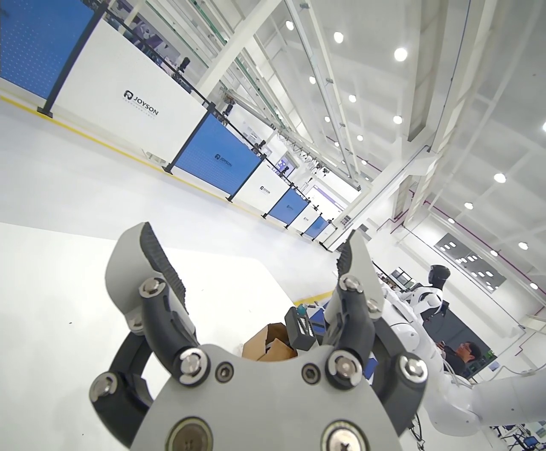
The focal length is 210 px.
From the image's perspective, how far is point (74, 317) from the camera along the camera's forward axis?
0.276m

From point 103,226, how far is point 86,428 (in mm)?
1516

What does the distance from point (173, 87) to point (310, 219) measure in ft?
17.009

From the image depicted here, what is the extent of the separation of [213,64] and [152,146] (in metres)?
1.384

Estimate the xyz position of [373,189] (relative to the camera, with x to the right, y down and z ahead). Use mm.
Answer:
(3136, -1193, 5875)

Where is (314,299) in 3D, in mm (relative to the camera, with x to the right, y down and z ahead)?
(768, 1078, 3196)

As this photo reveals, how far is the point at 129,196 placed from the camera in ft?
6.079

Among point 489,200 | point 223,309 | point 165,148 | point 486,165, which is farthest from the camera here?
point 489,200

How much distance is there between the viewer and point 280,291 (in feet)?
2.756

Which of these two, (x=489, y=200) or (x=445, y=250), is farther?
(x=445, y=250)

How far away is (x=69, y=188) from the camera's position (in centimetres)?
139.4

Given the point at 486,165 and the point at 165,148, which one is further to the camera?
the point at 486,165

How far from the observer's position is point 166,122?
2574 millimetres

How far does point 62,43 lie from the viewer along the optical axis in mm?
1574

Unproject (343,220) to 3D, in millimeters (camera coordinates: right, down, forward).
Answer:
(2586, -356, 6797)

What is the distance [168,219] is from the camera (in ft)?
6.687

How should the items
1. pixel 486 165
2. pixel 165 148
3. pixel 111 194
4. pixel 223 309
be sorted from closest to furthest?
pixel 223 309 → pixel 111 194 → pixel 165 148 → pixel 486 165

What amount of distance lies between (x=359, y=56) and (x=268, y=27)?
2.358m

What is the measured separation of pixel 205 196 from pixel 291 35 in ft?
14.935

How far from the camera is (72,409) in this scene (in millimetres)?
202

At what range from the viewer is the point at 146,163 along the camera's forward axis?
2.710 metres

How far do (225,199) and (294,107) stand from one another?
4611mm

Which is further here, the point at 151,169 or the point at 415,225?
the point at 415,225
